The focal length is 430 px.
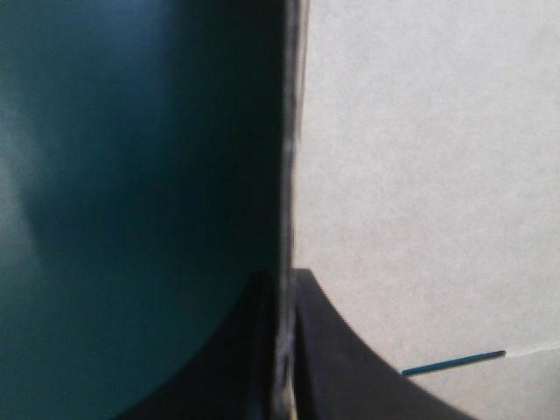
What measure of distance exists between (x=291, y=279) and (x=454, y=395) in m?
0.159

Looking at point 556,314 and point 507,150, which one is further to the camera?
point 556,314

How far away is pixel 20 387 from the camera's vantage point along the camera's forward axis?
142mm

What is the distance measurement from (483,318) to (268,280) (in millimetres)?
141

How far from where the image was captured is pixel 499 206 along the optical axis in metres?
0.182

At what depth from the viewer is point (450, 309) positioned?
0.195 meters

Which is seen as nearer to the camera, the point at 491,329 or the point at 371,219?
the point at 371,219

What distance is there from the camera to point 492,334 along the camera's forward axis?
209mm

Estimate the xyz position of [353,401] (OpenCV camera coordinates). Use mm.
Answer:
(11, 30, 62)

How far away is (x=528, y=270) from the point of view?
201 mm

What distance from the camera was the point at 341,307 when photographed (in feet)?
0.577

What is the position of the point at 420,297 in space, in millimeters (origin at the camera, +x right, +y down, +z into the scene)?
(62, 47, 187)

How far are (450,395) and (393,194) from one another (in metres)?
0.120

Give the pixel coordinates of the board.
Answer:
[420, 175]

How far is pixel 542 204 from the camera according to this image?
7.41 inches

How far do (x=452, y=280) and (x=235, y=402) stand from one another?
0.497ft

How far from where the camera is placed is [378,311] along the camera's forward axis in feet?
0.599

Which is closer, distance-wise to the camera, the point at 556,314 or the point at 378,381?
the point at 378,381
